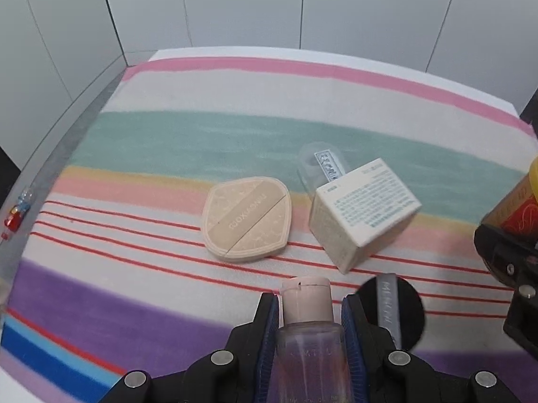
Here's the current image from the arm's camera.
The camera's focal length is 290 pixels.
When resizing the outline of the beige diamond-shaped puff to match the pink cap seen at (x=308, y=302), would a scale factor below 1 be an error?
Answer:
No.
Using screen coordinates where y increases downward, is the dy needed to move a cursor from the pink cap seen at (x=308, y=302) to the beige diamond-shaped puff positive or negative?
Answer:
Negative.
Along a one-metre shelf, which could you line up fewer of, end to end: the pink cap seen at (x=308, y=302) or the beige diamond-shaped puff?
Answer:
The beige diamond-shaped puff.
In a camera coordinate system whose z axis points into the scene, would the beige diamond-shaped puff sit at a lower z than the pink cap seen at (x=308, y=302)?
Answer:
No.
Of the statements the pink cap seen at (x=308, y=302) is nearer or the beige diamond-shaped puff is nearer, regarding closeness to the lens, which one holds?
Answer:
The pink cap is nearer.
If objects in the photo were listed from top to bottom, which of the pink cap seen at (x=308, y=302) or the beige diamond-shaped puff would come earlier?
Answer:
The beige diamond-shaped puff.
